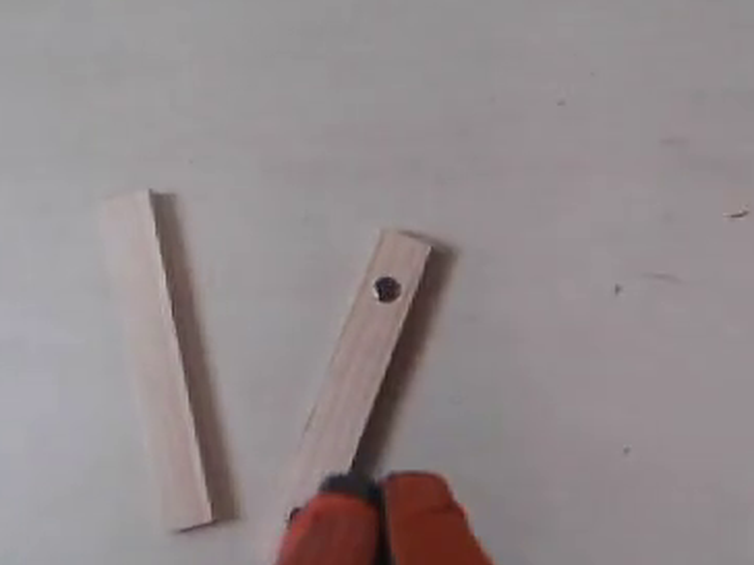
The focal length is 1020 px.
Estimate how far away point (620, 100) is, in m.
0.314
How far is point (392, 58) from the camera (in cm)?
33.3
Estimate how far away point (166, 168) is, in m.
0.343
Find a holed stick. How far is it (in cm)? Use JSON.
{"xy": [361, 367], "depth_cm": 31.1}
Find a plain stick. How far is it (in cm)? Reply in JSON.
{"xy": [158, 354], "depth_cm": 33.0}
